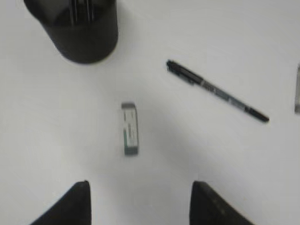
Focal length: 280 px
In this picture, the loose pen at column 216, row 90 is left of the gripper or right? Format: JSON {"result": "right"}
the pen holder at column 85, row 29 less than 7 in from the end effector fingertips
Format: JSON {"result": false}
